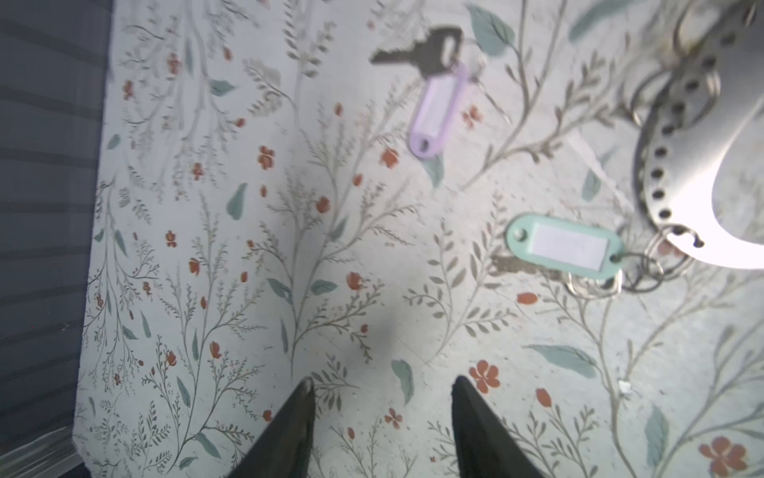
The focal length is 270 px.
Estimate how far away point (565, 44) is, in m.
0.123
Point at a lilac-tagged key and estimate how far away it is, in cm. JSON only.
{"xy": [441, 96], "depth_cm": 14.5}
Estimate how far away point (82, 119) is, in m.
0.312
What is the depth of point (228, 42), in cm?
20.7
